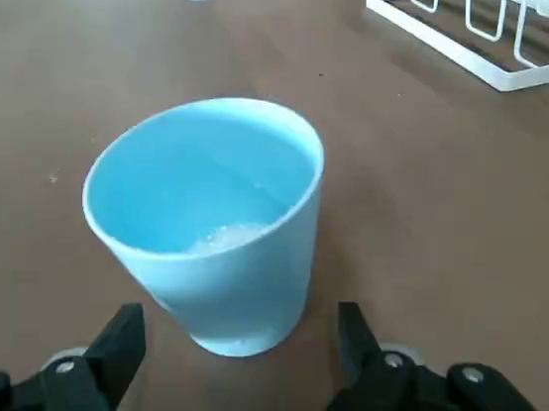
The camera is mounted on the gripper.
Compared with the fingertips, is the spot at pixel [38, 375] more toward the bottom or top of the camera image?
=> Bottom.
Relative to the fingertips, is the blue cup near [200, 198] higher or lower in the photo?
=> Higher.
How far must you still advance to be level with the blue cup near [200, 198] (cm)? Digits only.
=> 1.8
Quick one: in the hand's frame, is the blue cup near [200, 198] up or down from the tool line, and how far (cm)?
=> up: 4.2
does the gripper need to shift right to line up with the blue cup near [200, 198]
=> Nope.
